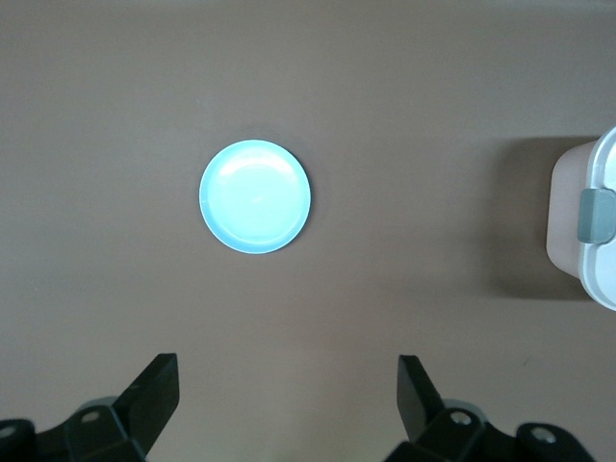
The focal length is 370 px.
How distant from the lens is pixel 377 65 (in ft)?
1.910

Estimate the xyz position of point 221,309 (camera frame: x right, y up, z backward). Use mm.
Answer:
(-157, -131, -657)

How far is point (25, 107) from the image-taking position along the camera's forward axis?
0.642 meters

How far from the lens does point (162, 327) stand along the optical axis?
26.44 inches

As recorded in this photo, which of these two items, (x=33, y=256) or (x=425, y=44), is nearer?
(x=425, y=44)

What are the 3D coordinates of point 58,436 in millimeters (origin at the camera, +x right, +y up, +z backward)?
(-70, -56, -102)

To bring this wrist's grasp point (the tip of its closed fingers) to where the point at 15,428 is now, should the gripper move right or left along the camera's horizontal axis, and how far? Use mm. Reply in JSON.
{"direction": "left", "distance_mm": 67}

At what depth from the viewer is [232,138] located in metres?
0.617

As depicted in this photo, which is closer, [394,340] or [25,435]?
[25,435]

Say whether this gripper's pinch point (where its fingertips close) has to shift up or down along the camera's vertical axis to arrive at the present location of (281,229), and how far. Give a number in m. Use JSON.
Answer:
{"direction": "up", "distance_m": 0.071}

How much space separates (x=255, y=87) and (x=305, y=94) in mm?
83

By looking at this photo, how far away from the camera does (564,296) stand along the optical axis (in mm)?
601

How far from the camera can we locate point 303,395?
663 mm

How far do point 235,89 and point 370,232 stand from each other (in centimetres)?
32.1

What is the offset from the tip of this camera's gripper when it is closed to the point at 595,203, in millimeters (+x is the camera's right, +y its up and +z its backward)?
(342, 99, -267)

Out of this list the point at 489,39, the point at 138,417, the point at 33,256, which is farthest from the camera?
the point at 33,256

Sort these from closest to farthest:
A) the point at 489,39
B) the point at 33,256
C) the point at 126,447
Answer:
the point at 126,447 < the point at 489,39 < the point at 33,256

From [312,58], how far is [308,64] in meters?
0.011

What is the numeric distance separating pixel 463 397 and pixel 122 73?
79.7 centimetres

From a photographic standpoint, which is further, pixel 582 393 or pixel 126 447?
pixel 582 393

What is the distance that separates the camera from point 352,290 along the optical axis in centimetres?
63.1

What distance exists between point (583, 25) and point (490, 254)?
0.364 m

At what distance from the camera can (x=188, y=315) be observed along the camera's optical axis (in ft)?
2.178

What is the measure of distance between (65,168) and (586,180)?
0.790 m

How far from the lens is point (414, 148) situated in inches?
23.35

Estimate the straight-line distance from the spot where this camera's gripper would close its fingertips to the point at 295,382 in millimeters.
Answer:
537

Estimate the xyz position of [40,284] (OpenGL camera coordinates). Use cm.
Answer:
(-49.9, -9.1, -68.2)
